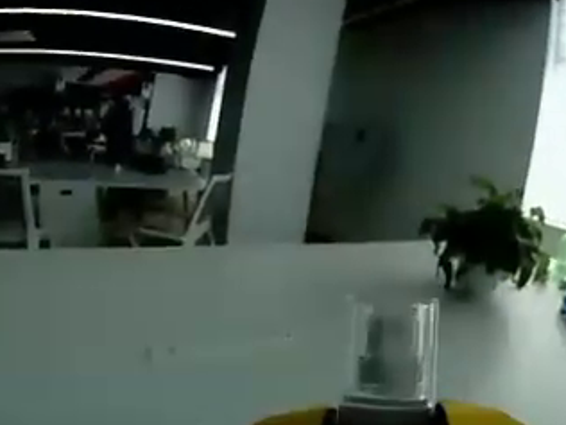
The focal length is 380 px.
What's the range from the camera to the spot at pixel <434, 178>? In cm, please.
Approximately 291.7 cm.

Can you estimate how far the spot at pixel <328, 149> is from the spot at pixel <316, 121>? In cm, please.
roughly 84.7 cm

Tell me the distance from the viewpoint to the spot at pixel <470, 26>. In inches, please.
I'd estimate 102.1 in.

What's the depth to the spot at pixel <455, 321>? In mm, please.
I'd estimate 836 mm.

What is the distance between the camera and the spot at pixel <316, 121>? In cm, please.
Close to 320.1 cm.

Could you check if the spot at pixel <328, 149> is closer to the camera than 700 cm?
yes

